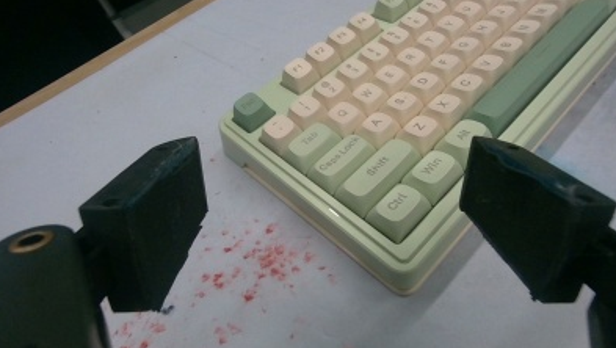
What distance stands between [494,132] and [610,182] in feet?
0.184

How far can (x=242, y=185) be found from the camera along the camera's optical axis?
0.681 feet

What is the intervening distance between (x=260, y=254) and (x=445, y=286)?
0.088 meters

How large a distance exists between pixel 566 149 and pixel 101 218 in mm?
197

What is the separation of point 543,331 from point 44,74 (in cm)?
183.2

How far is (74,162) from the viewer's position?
27.1cm

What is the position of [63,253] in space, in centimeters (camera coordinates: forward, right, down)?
(6.3, -4.5, 1.4)

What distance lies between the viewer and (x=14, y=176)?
0.914 feet

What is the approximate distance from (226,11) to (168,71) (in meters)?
0.110

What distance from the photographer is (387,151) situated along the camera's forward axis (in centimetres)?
15.6

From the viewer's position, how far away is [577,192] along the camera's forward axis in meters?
0.069

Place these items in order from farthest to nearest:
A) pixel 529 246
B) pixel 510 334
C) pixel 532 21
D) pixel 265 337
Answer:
pixel 532 21, pixel 265 337, pixel 510 334, pixel 529 246

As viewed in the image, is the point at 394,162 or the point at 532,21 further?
the point at 532,21

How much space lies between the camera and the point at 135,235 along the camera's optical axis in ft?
0.227

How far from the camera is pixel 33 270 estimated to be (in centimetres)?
5.9

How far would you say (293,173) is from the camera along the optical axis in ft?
0.552

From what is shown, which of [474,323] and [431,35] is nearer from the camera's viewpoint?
[474,323]

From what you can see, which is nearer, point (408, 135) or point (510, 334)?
point (510, 334)

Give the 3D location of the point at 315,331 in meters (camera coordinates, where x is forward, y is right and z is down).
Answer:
(0.142, 0.003, 0.067)

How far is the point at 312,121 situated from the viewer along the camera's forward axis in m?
0.182

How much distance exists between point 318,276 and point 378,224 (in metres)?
0.040

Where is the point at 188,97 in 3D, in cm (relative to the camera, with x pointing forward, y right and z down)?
(28.9, -10.0, -6.4)

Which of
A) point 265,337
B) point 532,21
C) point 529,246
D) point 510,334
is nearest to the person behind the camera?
point 529,246
